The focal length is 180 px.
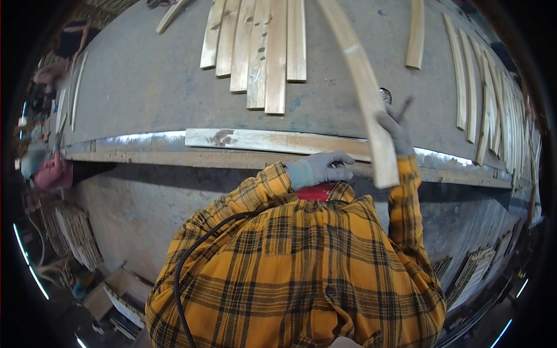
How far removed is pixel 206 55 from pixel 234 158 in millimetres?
330

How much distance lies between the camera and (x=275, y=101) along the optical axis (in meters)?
0.421

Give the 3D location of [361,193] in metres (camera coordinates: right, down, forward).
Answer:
(0.653, 0.153, 1.330)

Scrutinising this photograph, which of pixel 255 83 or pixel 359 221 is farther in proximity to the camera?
pixel 255 83

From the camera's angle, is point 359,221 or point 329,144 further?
point 329,144

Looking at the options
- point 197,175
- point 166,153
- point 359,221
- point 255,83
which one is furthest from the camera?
point 197,175

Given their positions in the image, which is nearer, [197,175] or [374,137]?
[374,137]

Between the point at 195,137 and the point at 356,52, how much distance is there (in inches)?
18.04

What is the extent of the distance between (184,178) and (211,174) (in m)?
0.256

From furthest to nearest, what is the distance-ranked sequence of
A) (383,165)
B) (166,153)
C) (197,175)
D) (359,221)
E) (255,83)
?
(197,175) → (166,153) → (255,83) → (383,165) → (359,221)

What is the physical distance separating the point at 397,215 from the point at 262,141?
0.366 metres

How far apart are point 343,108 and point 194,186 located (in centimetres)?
134.2

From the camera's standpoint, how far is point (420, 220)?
291 mm

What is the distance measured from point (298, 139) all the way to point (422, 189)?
1.354 meters

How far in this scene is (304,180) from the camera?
305mm

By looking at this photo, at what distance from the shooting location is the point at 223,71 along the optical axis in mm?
419

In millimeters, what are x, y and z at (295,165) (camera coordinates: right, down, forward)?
(26, -16, 311)

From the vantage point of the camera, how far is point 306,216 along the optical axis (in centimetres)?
21.6

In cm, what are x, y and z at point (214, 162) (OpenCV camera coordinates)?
(-18.3, -3.4, 47.1)

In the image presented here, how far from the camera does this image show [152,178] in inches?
55.52

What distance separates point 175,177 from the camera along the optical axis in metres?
1.375

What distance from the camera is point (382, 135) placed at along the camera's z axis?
11.18 inches

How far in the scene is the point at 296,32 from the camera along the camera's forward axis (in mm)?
376
